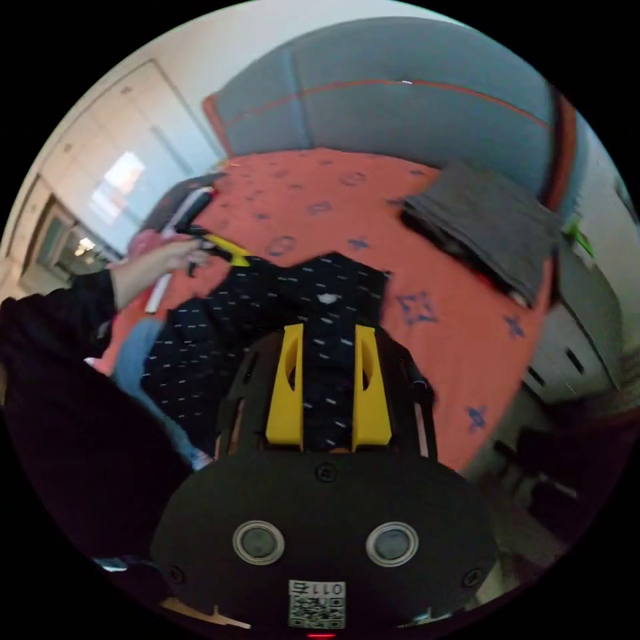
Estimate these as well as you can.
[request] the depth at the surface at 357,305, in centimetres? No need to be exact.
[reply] approximately 31 centimetres
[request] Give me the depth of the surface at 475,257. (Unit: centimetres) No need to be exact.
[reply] approximately 25 centimetres
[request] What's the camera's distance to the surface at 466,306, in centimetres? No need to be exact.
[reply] approximately 26 centimetres
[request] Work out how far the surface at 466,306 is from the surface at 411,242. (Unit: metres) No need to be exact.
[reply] approximately 0.17 metres
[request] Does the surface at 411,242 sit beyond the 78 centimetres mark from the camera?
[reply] no
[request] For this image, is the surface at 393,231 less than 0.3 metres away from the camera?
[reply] no
